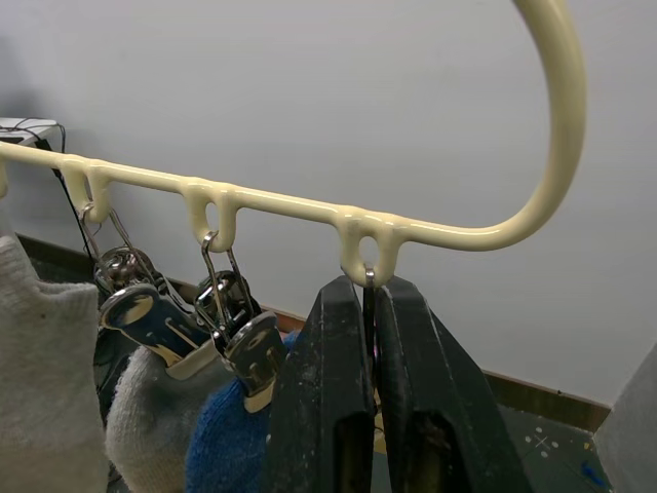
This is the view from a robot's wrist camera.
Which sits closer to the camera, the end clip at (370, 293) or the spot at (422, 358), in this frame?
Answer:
the spot at (422, 358)
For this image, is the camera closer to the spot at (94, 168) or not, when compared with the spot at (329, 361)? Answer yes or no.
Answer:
no
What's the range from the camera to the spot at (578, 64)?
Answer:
7 centimeters
